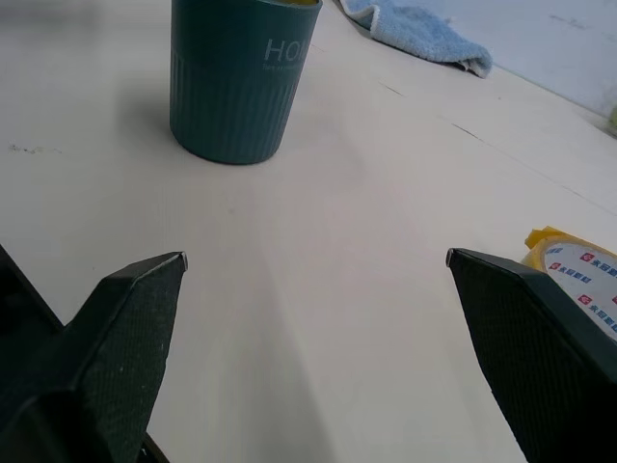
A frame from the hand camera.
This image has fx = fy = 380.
what depth is the point at (214, 188) at
1) 345 millimetres
2) 558 millimetres
3) 902 millimetres
4) 214 millimetres
Answer: 4)
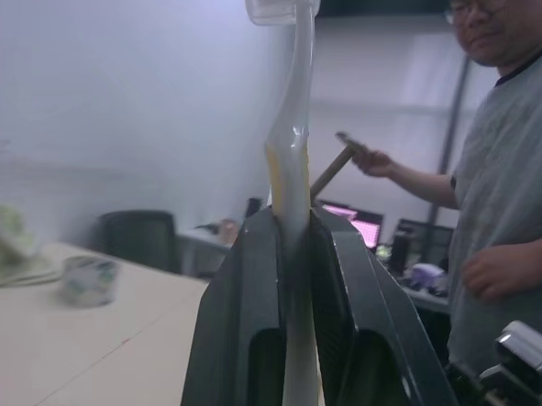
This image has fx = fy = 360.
what depth is the point at (513, 183) at
1) 596 millimetres
2) 391 millimetres
Answer: 1)
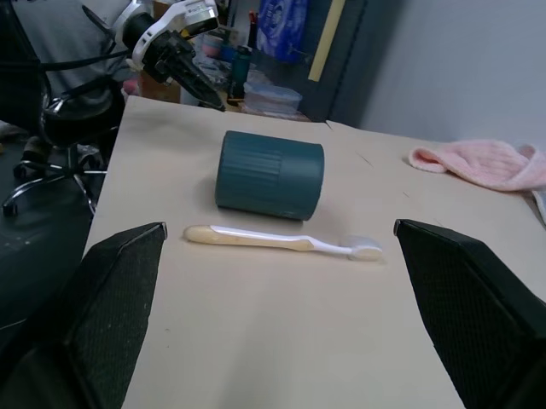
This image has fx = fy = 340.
what depth is the point at (206, 238) at
1) 601 millimetres
2) 134 millimetres
3) 1274 millimetres
4) 284 millimetres
Answer: 4)
